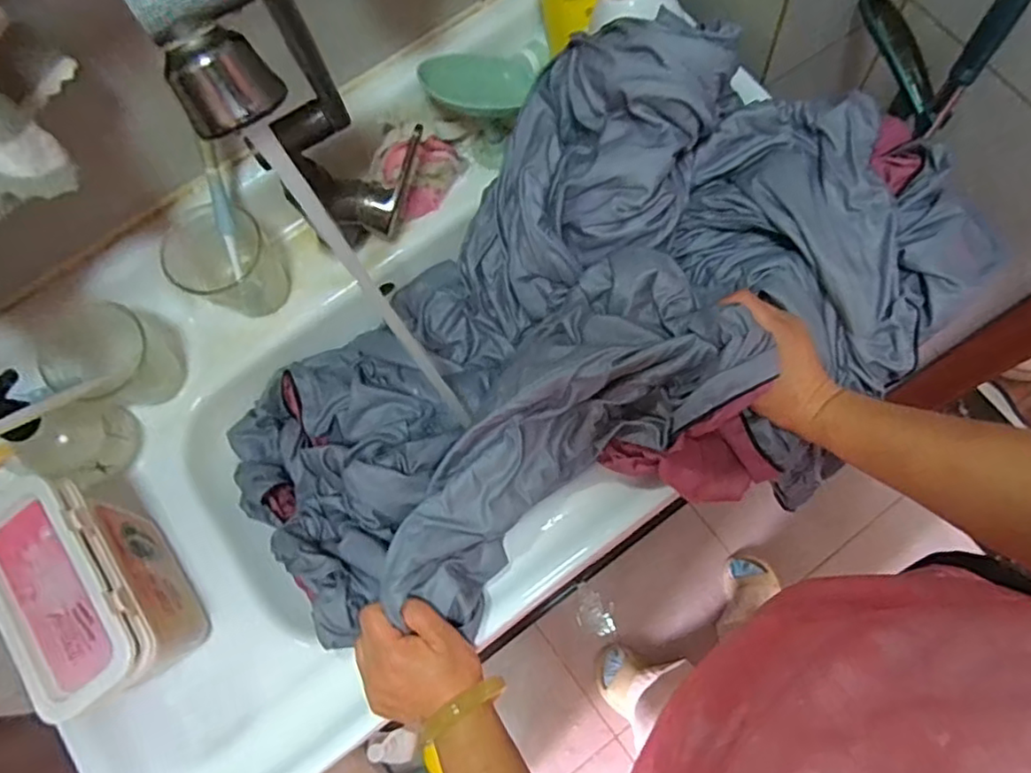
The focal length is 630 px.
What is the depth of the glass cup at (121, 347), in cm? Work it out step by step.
Endpoints: (37, 343), (187, 362)
Physical size ≈ 13.3 cm
Size in pixels = √((187 − 37)² + (362 − 343)²) = 151 px
Depth = focal length × physical size / size in pixels = 630 × 13.3 / 151 = 55.5 cm
